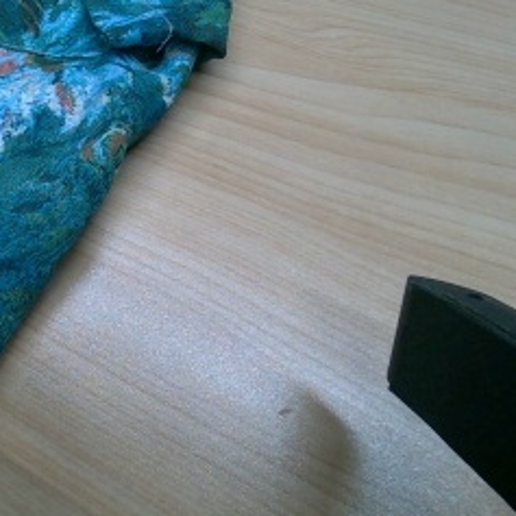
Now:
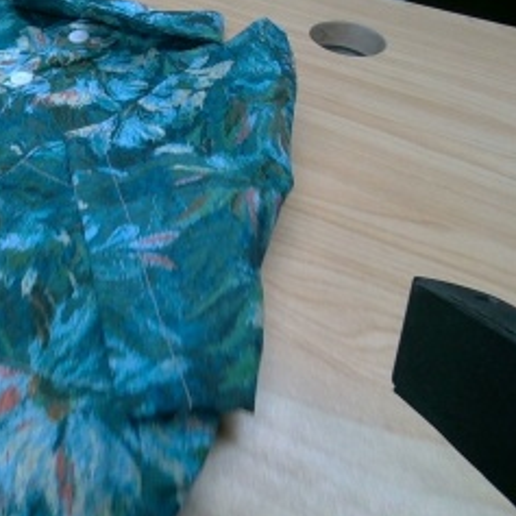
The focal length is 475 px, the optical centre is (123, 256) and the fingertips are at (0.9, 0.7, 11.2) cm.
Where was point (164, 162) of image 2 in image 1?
out of view
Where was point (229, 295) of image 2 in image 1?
out of view
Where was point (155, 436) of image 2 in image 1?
[141, 61]
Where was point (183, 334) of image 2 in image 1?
out of view
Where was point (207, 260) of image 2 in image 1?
out of view
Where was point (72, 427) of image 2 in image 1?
[68, 74]
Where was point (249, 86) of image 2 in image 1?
out of view
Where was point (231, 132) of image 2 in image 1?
out of view
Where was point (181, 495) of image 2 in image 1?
[167, 97]
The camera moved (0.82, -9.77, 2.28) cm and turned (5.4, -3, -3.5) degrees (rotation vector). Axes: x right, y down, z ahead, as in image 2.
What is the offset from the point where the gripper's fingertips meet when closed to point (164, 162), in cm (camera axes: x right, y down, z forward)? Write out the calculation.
Same point in image 1: out of view, so can't triangulate
Estimated depth ≈ 21.2 cm
Right of the camera = (x - centre x) * depth / focal length = (164 - 123) * 21.2 / 475 = 1.8 cm
Down from the camera = (y - centre y) * depth / focal length = (162 - 256) * 21.2 / 475 = -4.2 cm
From the fingertips = (right, down, depth) - fingertips = (1.8, -4.2, 21.2) - (0.9, 0.7, 11.2) = (0.9, -4.9, 10.0) cm
Between the fingers? no
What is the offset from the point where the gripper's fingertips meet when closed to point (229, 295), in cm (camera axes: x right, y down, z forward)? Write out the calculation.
Same point in image 1: out of view, so can't triangulate
Estimated depth ≈ 15.4 cm
Right of the camera = (x - centre x) * depth / focal length = (229 - 123) * 15.4 / 475 = 3.4 cm
Down from the camera = (y - centre y) * depth / focal length = (295 - 256) * 15.4 / 475 = 1.3 cm
From the fingertips = (right, down, depth) - fingertips = (3.4, 1.3, 15.4) - (0.9, 0.7, 11.2) = (2.5, 0.6, 4.2) cm
Between the fingers? no
